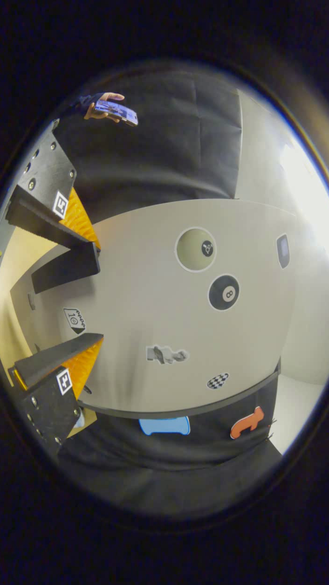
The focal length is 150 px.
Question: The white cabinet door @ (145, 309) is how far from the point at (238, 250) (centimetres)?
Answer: about 12.7 centimeters

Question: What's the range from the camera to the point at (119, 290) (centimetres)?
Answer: about 14.9 centimeters

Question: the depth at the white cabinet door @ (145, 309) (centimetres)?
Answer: about 15.7 centimeters

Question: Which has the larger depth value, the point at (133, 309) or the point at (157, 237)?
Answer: the point at (133, 309)

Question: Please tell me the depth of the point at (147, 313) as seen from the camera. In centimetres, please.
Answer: about 15.9 centimeters

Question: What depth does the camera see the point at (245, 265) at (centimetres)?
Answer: about 14.0 centimeters

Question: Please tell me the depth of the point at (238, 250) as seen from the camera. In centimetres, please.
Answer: about 13.5 centimeters

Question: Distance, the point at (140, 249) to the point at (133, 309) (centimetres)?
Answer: about 6.3 centimeters

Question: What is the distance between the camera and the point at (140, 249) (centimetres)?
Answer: about 13.5 centimeters

